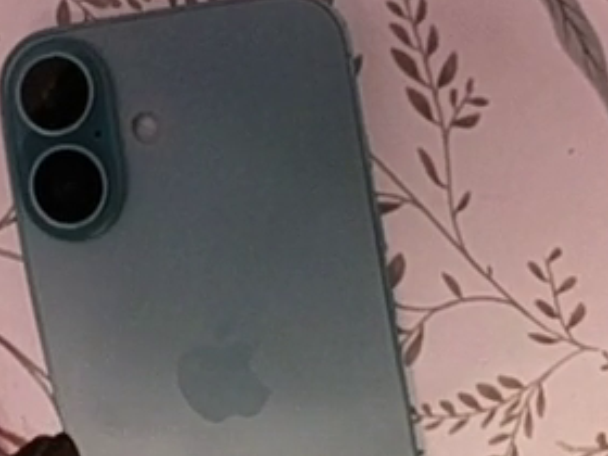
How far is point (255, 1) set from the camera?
136 millimetres

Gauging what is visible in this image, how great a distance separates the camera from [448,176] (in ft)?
0.491

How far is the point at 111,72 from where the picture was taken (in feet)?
0.453

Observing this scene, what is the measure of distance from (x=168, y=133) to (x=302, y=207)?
30 mm

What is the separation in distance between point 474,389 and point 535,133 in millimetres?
57

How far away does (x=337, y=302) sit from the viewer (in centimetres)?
14.6

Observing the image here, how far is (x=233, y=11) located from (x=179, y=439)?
0.089 metres

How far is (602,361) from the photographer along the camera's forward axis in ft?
0.510

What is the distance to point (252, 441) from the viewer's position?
15.4 cm

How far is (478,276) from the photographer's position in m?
0.152

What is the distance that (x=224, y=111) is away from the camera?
0.140 metres

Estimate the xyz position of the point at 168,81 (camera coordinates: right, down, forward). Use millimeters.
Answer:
(-26, -27, 139)

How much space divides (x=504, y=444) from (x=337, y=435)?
0.123 feet

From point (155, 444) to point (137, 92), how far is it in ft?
0.241

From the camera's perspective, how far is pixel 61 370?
5.88 inches

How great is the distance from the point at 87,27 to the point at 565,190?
104 millimetres

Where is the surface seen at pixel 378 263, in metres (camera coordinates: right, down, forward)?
(0.015, 0.007, 0.146)

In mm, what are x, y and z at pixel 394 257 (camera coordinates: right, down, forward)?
(18, 6, 151)
